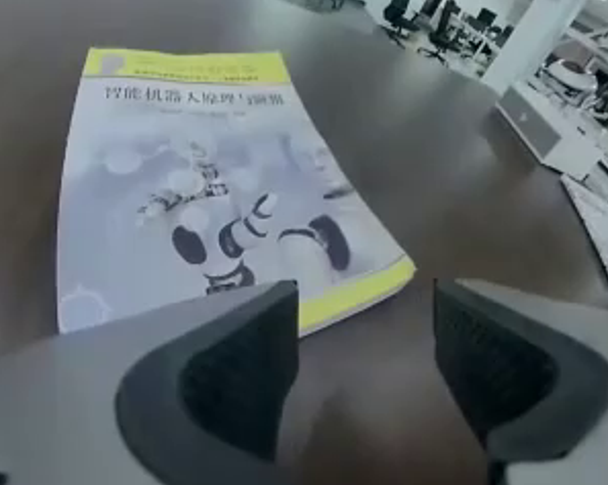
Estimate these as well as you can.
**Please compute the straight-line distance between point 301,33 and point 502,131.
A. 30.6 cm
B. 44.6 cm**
B. 44.6 cm

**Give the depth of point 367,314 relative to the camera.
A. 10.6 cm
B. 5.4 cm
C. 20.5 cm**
C. 20.5 cm

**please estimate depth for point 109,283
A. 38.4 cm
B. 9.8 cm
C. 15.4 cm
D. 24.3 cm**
C. 15.4 cm

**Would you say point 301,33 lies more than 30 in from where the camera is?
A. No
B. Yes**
A. No

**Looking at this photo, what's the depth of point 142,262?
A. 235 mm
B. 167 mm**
B. 167 mm

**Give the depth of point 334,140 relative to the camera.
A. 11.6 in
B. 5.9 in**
A. 11.6 in

